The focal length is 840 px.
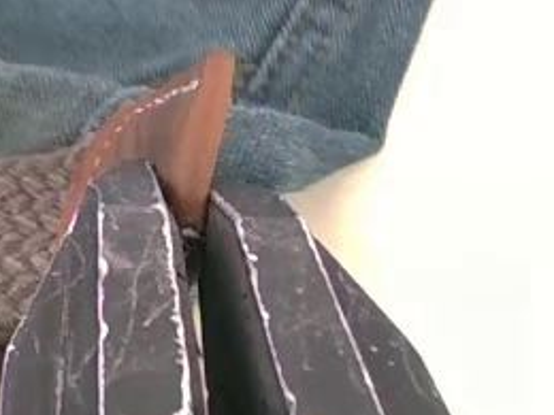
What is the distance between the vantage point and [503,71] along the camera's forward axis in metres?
0.180

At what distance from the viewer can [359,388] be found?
2.63 inches

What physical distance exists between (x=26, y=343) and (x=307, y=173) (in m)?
0.093

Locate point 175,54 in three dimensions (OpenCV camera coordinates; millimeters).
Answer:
(-21, -31, 169)

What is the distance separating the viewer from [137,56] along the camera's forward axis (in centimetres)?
16.9

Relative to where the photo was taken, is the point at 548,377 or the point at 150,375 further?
the point at 548,377

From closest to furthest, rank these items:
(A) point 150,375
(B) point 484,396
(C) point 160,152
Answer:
1. (A) point 150,375
2. (C) point 160,152
3. (B) point 484,396

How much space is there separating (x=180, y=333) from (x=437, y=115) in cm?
11.8

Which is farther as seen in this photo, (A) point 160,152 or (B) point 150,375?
(A) point 160,152

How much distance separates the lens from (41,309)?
2.75 inches

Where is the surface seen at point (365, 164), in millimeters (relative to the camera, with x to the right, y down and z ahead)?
(17, -9, 169)

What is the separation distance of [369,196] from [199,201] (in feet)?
0.269

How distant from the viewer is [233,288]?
7.6cm

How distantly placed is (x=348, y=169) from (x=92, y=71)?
0.055 metres

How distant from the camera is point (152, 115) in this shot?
0.095 meters

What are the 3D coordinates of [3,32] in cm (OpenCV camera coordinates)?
(-5.8, -3.7, 17.0)

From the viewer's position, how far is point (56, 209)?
11.7 cm

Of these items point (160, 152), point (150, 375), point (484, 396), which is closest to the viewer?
point (150, 375)

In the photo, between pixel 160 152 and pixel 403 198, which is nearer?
pixel 160 152

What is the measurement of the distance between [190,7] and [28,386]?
4.86 inches

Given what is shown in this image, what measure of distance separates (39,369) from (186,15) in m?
0.121

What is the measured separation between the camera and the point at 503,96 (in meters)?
0.177

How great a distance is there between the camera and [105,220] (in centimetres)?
7.8
